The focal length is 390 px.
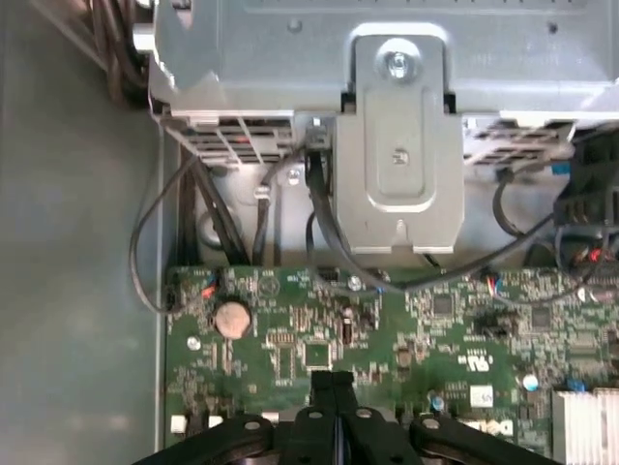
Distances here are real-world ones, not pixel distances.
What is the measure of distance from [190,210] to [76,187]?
0.10 metres

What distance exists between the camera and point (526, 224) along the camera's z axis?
24.1 cm

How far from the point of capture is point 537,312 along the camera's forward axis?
0.736 ft

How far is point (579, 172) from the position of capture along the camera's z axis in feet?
0.57

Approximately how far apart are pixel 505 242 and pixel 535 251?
0.02 metres

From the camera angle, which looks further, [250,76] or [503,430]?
[503,430]

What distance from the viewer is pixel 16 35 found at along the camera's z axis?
0.11 m

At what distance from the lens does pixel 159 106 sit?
15.3 centimetres

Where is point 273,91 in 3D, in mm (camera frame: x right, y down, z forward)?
(-13, -56, 149)

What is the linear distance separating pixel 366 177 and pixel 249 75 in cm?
6.0

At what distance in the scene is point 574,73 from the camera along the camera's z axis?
5.80 inches

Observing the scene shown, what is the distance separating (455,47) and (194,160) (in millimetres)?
148

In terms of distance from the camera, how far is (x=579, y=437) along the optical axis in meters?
0.21

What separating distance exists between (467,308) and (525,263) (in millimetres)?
50

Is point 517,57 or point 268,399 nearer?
point 517,57

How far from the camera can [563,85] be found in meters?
0.15

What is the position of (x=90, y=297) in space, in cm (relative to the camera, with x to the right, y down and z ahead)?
(-8.7, 2.4, 15.3)

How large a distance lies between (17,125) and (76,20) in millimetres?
51

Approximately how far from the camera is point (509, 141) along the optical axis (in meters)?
0.19

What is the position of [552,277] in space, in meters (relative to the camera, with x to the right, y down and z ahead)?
(0.145, 0.024, 0.225)

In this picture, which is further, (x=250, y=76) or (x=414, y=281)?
(x=414, y=281)
